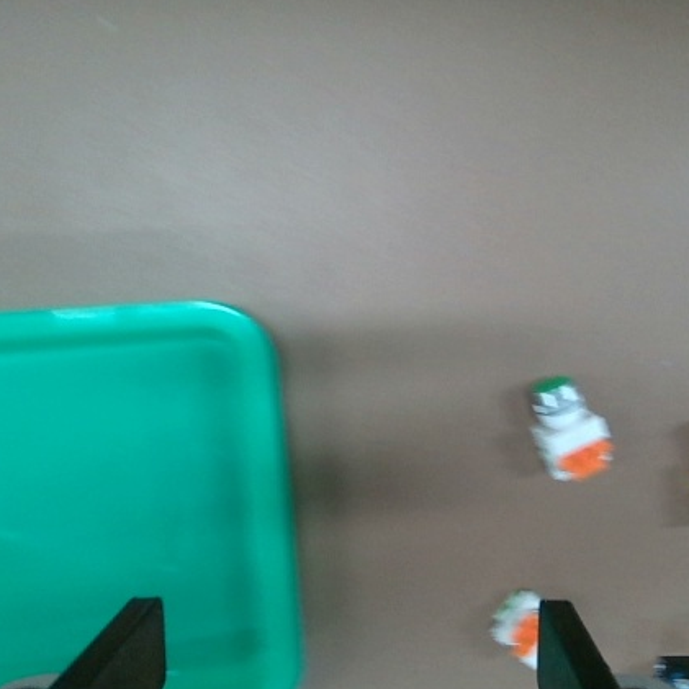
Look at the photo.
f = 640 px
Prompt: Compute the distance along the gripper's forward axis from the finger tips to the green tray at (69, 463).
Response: Roughly 0.209 m.

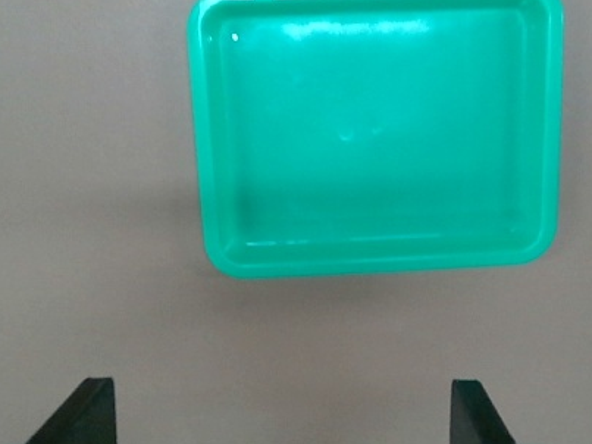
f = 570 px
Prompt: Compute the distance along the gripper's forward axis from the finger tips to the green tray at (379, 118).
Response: Roughly 0.383 m.

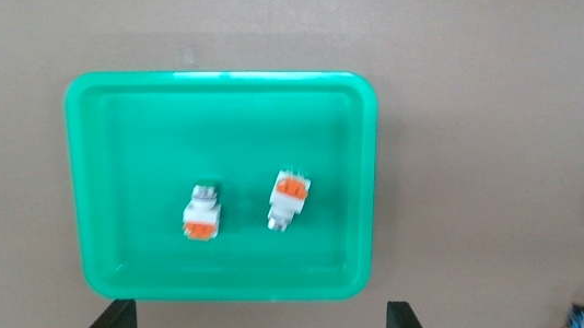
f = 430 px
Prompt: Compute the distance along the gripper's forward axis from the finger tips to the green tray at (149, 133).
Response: Roughly 0.323 m.

